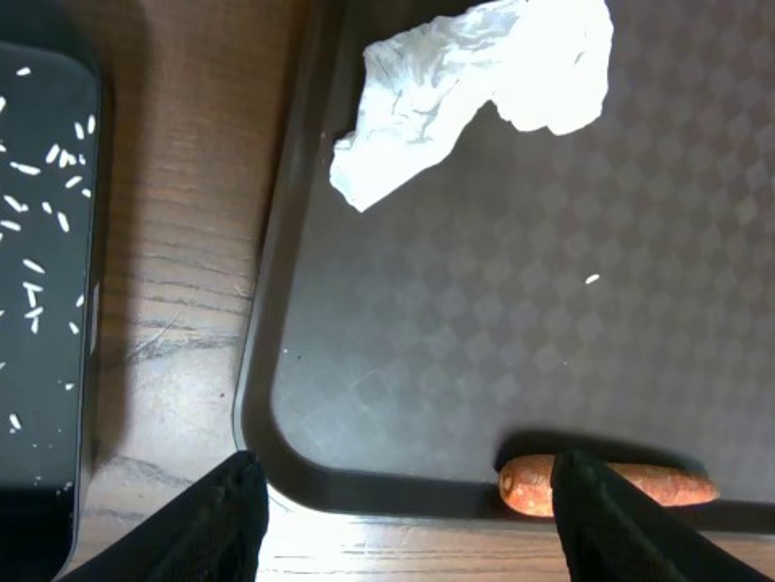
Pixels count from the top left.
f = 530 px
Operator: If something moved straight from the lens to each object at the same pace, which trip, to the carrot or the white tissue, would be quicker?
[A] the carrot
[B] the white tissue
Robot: [B] the white tissue
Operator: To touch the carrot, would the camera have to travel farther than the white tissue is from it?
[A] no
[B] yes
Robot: [B] yes
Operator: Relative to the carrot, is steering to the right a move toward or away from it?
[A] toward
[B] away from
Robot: [A] toward
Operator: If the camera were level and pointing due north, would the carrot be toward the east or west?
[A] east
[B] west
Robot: [A] east
